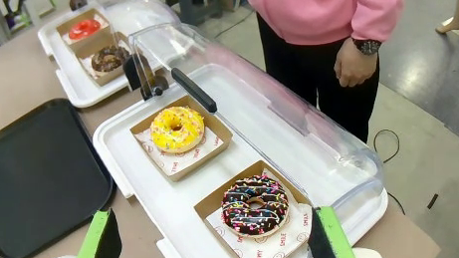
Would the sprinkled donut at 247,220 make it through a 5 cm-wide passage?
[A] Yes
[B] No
B

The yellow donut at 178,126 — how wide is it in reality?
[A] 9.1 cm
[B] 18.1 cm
A

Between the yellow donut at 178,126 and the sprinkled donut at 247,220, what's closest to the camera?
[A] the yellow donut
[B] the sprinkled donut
B

